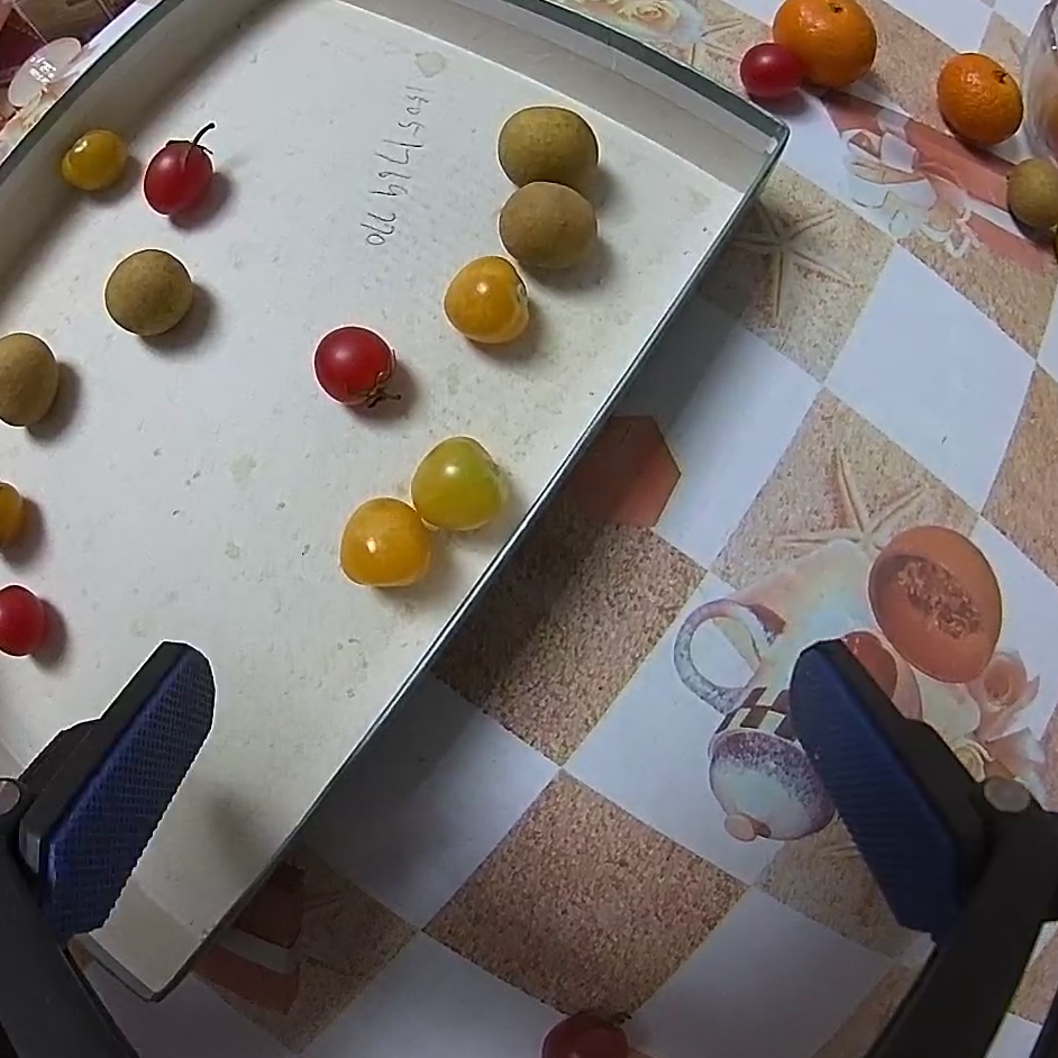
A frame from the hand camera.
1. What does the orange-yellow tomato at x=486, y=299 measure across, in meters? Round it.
roughly 0.02 m
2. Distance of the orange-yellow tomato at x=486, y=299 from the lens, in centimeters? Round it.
roughly 17 cm
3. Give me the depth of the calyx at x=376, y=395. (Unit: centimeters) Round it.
roughly 17 cm
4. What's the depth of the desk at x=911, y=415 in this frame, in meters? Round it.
roughly 0.18 m
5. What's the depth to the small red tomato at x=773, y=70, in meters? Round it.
roughly 0.19 m
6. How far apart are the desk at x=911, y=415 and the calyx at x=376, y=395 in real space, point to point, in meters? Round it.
roughly 0.16 m
